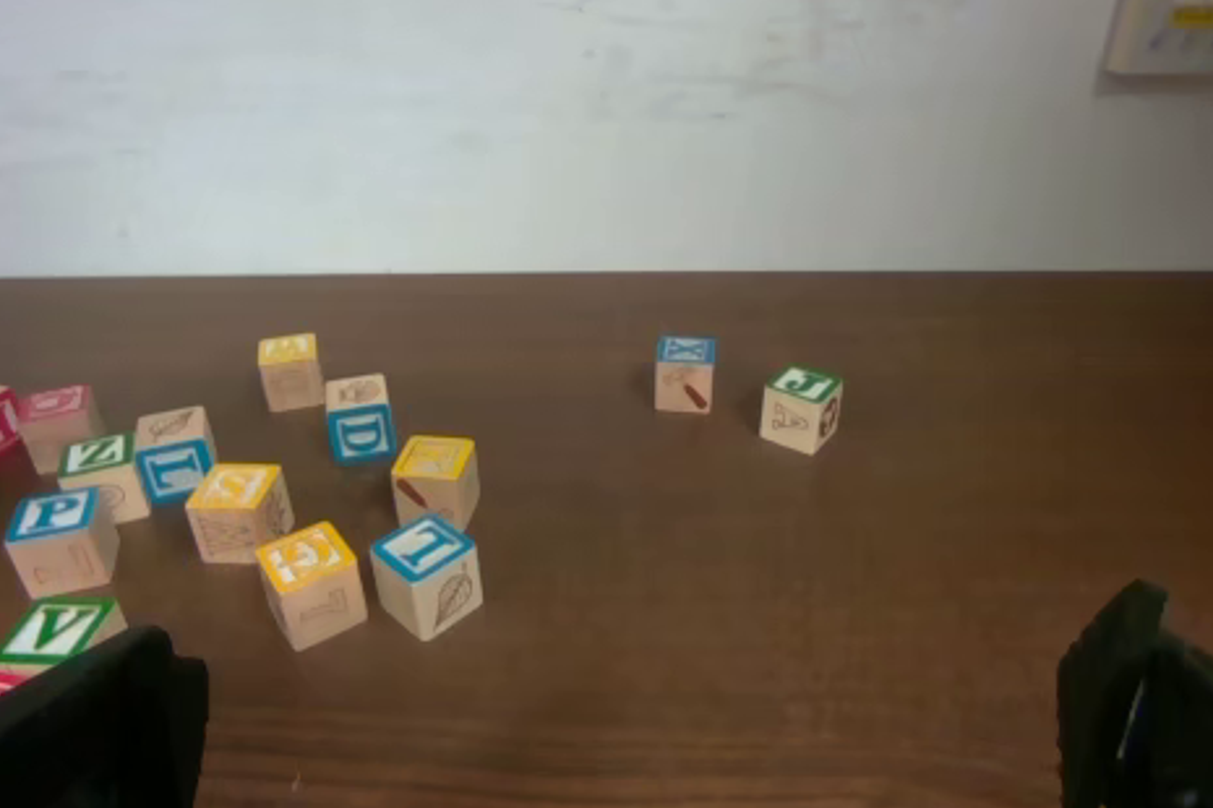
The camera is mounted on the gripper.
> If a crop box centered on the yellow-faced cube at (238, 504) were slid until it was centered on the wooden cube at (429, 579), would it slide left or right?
Right.
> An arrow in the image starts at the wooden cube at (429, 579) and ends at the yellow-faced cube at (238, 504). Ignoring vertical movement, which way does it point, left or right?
Left.
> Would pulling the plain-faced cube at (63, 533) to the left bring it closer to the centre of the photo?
No.
